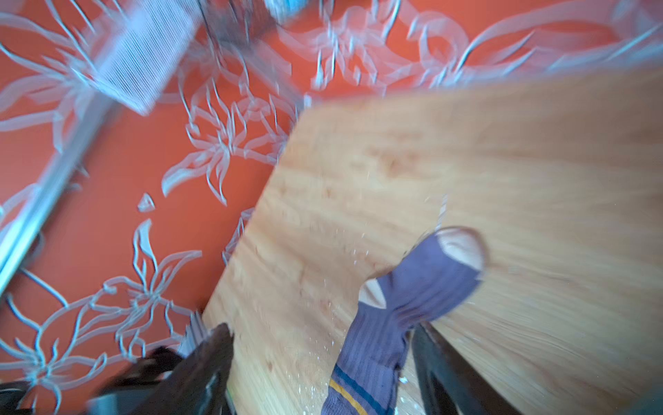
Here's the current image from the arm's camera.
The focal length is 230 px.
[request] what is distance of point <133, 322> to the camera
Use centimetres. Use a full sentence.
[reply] The range from the camera to point <133, 322> is 64.0 centimetres.
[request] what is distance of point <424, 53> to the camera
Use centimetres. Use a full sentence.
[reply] The range from the camera to point <424, 53> is 43.1 centimetres.
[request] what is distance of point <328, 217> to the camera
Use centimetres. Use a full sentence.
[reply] The range from the camera to point <328, 217> is 51.5 centimetres.
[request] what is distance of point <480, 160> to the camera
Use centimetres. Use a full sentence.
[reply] The range from the camera to point <480, 160> is 35.0 centimetres.
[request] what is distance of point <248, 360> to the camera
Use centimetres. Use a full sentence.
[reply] The range from the camera to point <248, 360> is 50.2 centimetres.
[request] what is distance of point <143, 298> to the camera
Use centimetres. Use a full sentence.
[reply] The range from the camera to point <143, 298> is 64.3 centimetres.
